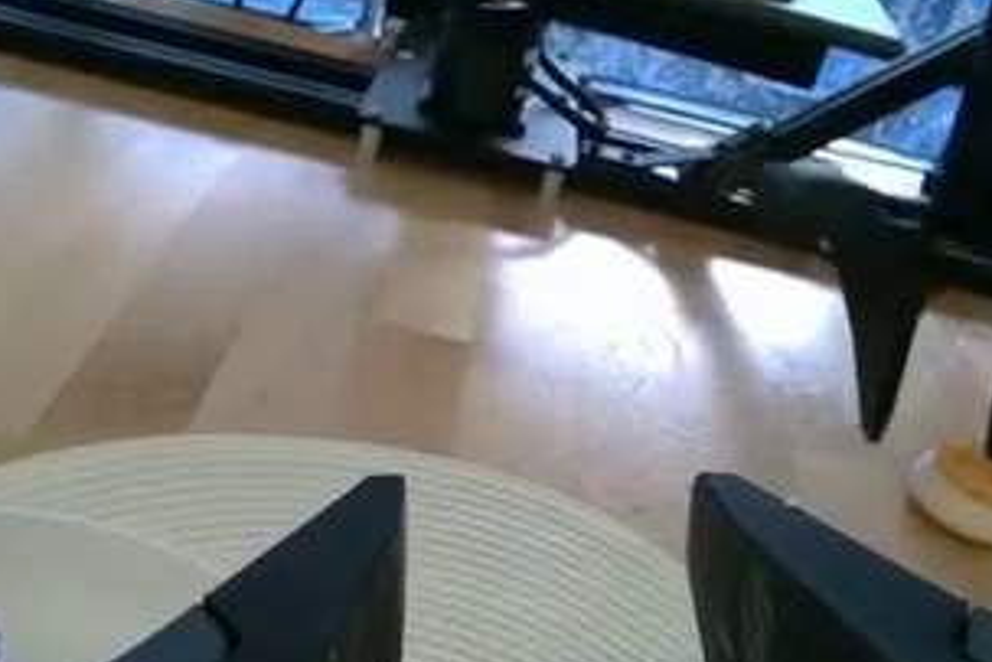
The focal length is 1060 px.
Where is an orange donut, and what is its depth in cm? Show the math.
Position in the image: (977, 494)
Opposite edges: (956, 537), (990, 459)
Size in the image = sqrt((990 - 956)^2 + (537 - 459)^2) = 85 px
Real size: about 3.5 cm
Distance = focal length * real size / size in the image = 1060 * 3.5 / 85 = 43.6 cm
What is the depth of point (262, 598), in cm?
7.6
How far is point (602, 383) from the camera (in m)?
0.449
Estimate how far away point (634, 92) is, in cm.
69.9
